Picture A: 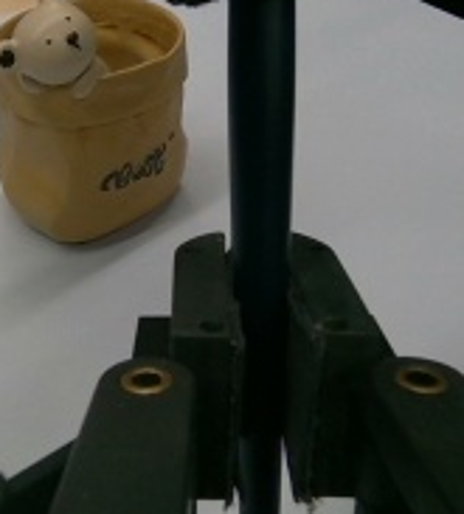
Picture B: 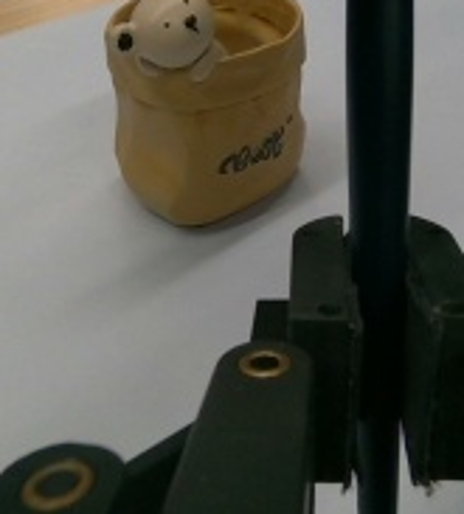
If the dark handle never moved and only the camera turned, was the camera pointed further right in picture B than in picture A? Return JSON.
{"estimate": "no"}
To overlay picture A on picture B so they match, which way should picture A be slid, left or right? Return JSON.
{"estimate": "right"}
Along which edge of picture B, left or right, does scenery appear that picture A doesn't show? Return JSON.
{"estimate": "left"}
